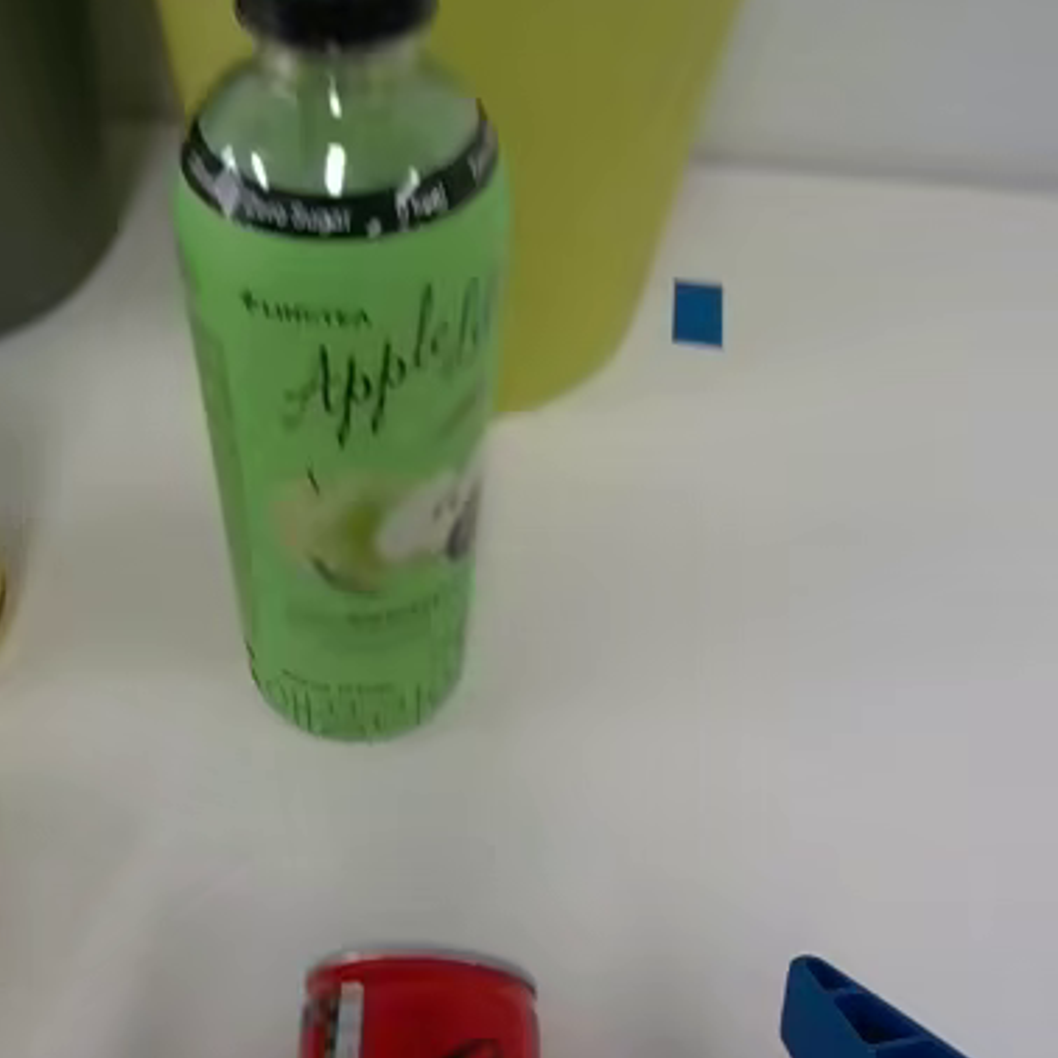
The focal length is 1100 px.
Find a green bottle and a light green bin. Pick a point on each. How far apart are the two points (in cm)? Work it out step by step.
Green bottle: at (345, 401), depth ~ 20.7 cm
Light green bin: at (580, 12), depth ~ 27.1 cm
Difference in the image plane ~ 12.7 cm
Depth difference = 27.1 - 20.7 = 6.4 cm
Distance = sqrt(difference in the image plane**2 + depth difference**2) = sqrt(12.7**2 + 6.4**2) = 14.2 cm
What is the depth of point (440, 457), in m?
0.23
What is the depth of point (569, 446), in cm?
37.0
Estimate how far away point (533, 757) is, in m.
0.31
